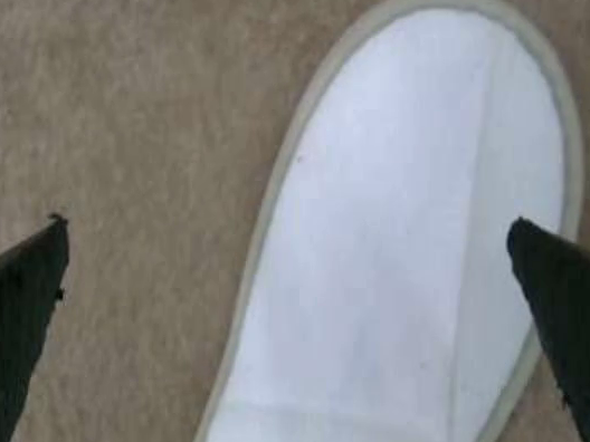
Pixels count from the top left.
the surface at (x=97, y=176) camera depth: 0.23 m
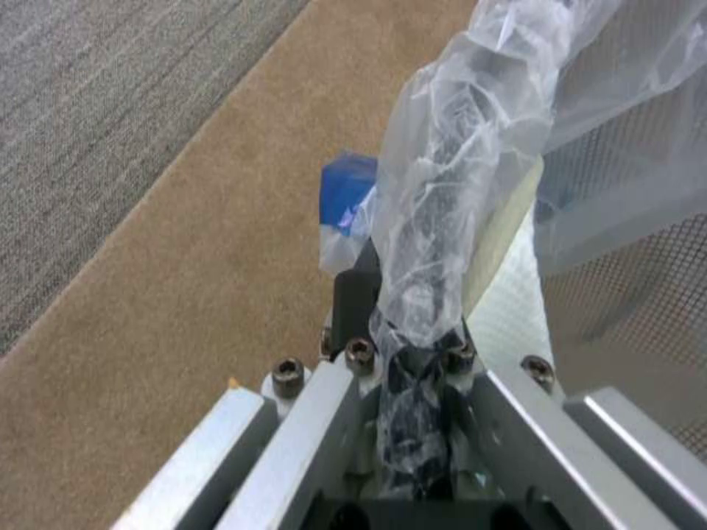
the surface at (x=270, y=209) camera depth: 0.52 m
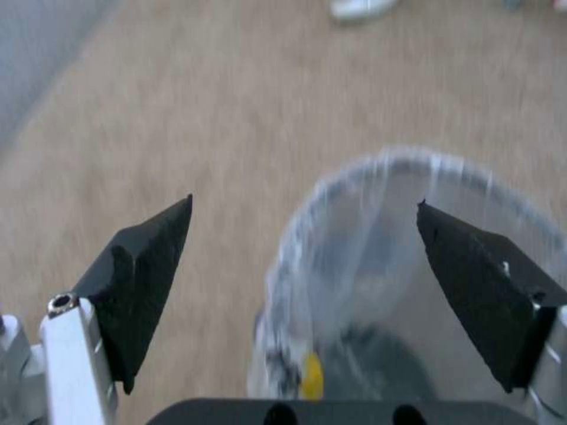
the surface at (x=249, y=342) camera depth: 0.43 m
